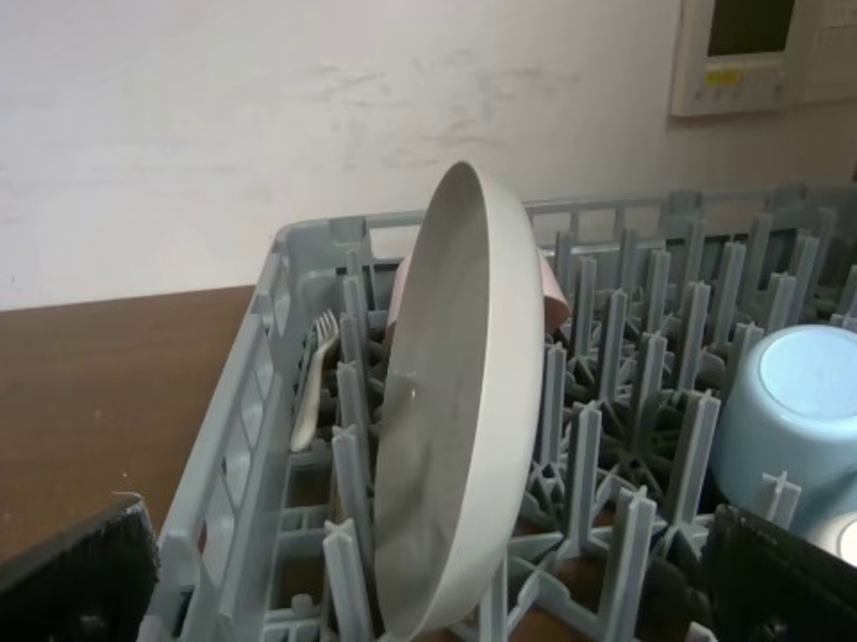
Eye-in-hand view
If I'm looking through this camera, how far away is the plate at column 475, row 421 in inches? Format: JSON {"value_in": 6.0}
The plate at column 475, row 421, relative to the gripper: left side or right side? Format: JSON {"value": "right"}
